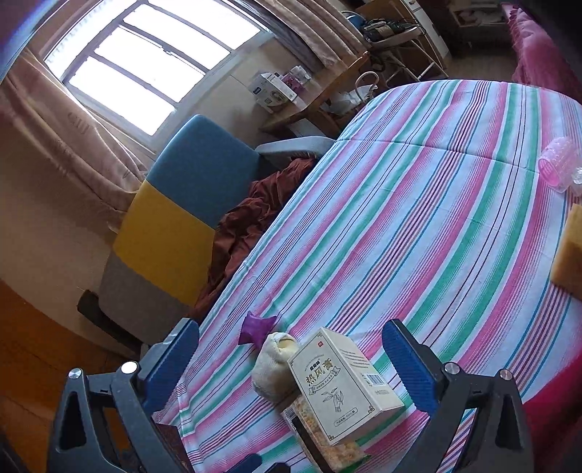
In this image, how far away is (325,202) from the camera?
36.4 cm

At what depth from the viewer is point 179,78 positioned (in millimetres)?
880

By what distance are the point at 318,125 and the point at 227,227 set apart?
1.766ft

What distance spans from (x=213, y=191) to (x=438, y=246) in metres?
0.85

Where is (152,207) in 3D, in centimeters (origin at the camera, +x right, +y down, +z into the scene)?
(-58.7, -20.0, 81.6)

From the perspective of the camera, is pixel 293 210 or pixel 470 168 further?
pixel 293 210

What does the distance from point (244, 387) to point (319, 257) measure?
8.69 inches

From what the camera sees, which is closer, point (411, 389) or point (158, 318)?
point (411, 389)

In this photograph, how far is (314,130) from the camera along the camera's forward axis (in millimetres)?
973

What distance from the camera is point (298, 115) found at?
73.4 cm

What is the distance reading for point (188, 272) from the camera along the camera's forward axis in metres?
0.92

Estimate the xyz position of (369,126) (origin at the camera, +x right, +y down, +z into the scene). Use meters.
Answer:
(0.163, -0.263, 0.383)

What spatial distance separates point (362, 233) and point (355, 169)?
14.1 cm

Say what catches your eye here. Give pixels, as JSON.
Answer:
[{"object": "yellow sponge block", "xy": [567, 251]}, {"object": "pink bumpy roller", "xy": [558, 163]}]

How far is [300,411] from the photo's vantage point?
18.5 centimetres

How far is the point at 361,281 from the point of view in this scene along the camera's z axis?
0.796 ft

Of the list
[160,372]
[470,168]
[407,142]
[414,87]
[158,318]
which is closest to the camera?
[160,372]

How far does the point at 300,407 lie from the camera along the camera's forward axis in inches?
7.45
